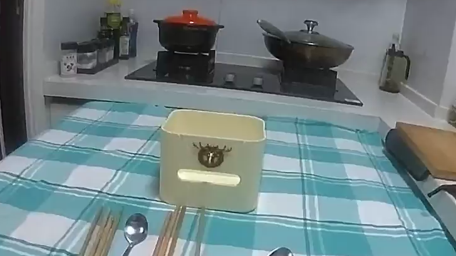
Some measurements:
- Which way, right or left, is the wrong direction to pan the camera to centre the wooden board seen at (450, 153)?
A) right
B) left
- B)
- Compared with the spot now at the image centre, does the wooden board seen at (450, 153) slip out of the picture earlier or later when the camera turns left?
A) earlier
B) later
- A)
